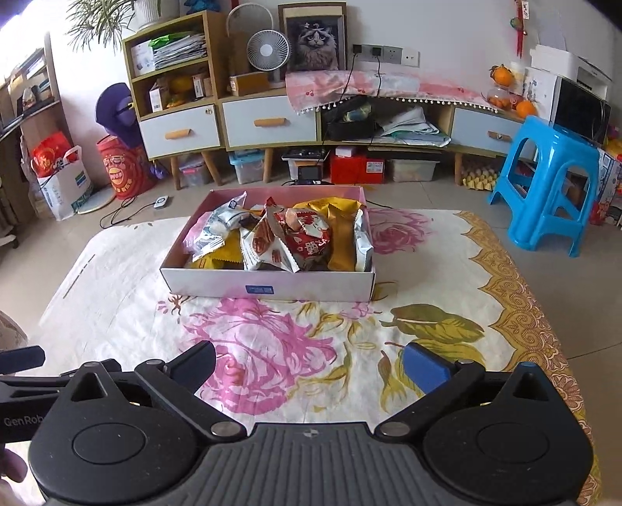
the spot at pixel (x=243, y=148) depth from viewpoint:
108.2 cm
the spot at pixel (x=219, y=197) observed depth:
45.0 cm
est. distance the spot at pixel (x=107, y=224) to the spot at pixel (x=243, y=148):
74.7 cm
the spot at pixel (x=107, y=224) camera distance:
110.3 cm
